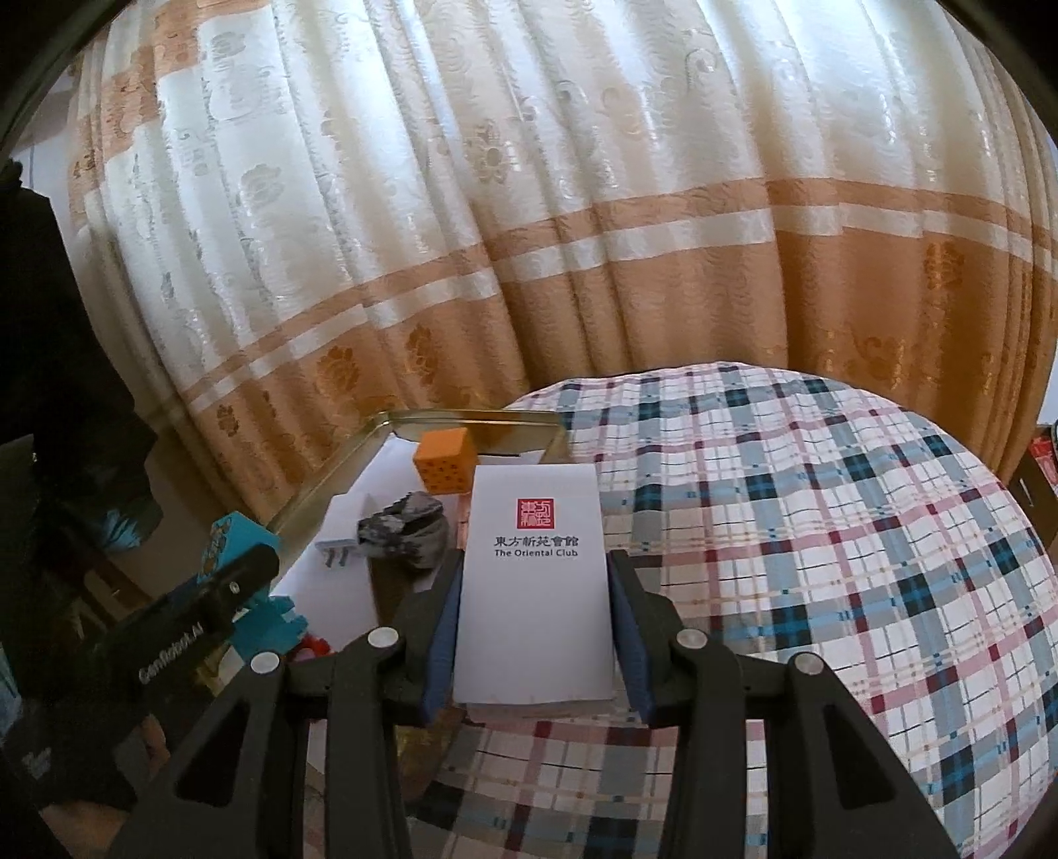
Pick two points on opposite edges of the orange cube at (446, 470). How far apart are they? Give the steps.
Actual span ~ 5.1 cm
Opposite edges: (442, 430), (449, 493)
Span in the image = sqrt((449 - 442)**2 + (493 - 430)**2) = 63 px
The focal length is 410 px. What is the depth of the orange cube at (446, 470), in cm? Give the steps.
Depth = focal length * actual span / span in the image = 410 * 5.1 / 63 = 33.2 cm
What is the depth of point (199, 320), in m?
0.600
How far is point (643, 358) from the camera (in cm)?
44.1
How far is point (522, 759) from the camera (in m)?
0.154
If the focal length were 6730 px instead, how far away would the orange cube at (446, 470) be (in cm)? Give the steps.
Depth = focal length * actual span / span in the image = 6730 * 5.1 / 63 = 544.8 cm
